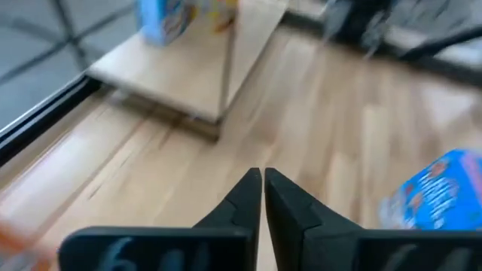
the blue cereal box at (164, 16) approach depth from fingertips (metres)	0.293
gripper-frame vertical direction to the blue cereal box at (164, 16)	up
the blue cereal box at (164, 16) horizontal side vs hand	left
